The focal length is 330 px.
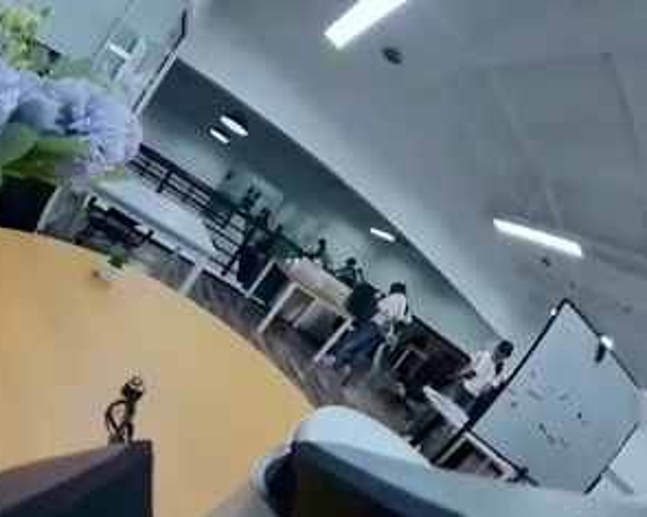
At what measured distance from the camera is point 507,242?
5.557 m

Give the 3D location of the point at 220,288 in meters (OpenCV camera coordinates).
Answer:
(-1.228, 0.356, 3.831)

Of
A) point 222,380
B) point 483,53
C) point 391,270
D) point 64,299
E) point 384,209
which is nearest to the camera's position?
point 64,299

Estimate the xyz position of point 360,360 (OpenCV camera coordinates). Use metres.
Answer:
(0.567, 1.449, 4.726)

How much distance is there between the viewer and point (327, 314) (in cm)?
470.6

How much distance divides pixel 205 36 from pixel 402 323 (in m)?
4.424

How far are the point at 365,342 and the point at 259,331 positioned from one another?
1645 millimetres

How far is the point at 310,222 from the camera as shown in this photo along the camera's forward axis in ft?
15.996

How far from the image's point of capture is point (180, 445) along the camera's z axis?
1.239 ft

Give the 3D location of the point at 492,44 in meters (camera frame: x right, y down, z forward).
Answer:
(1.645, -1.941, 2.804)

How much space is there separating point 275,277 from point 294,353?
111.8cm

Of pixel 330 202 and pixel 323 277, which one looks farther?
pixel 330 202

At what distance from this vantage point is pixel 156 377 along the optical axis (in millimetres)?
475

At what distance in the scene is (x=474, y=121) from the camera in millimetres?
3956

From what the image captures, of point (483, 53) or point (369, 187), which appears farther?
point (369, 187)

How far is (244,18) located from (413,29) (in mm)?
1820

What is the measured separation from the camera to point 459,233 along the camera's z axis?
5257 millimetres

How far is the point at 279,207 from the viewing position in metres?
4.660

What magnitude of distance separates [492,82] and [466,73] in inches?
11.16

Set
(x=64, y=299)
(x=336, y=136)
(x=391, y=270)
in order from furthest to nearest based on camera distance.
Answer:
(x=391, y=270)
(x=336, y=136)
(x=64, y=299)

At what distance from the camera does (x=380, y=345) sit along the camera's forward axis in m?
4.696

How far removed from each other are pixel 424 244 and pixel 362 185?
54.39 inches

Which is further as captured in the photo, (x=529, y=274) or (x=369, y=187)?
(x=529, y=274)
